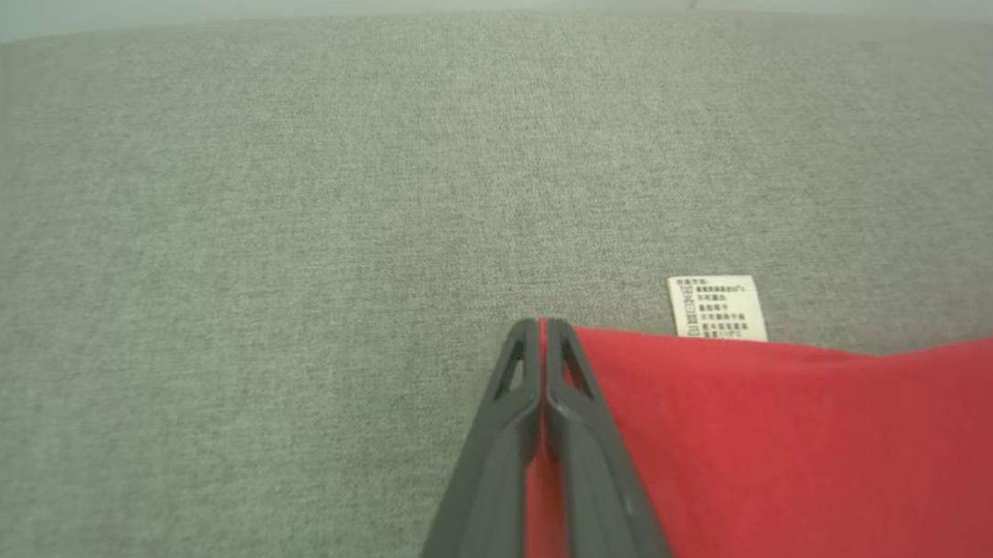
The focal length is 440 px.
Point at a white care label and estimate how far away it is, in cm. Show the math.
Location: (715, 307)
Opposite edges: (671, 308), (761, 308)
Apparent span = 761 − 671 = 90 px
Actual span ≈ 2.7 cm
Distance = focal length × actual span / apparent span = 440 × 2.7 / 90 = 13.2 cm
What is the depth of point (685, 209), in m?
0.140
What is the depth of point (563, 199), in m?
0.139
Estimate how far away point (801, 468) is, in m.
0.105
